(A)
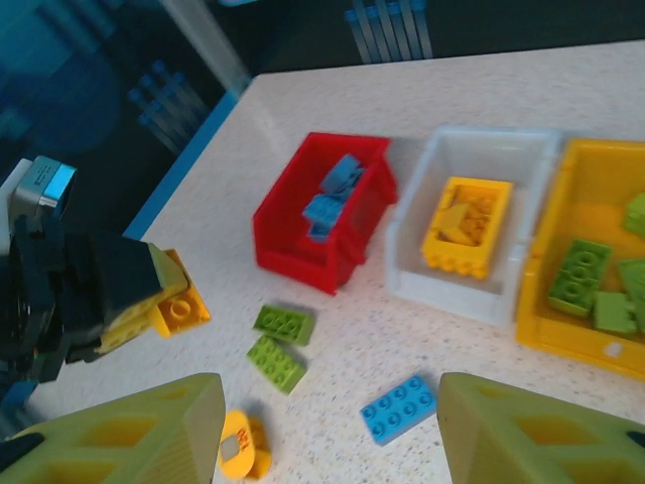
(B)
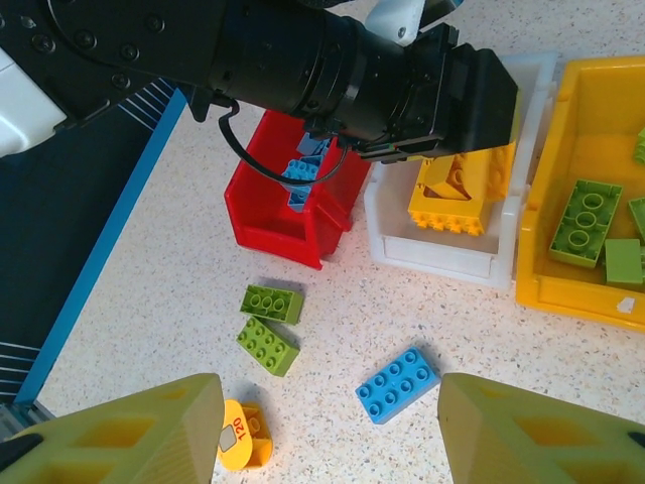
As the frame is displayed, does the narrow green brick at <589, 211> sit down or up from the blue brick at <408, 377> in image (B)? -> up
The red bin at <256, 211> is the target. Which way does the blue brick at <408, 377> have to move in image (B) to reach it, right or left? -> left
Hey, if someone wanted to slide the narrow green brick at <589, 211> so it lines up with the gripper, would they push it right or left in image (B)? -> left
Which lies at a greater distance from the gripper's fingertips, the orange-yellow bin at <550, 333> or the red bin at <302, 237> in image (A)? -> red bin
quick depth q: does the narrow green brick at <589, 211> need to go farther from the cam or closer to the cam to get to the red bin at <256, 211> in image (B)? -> farther
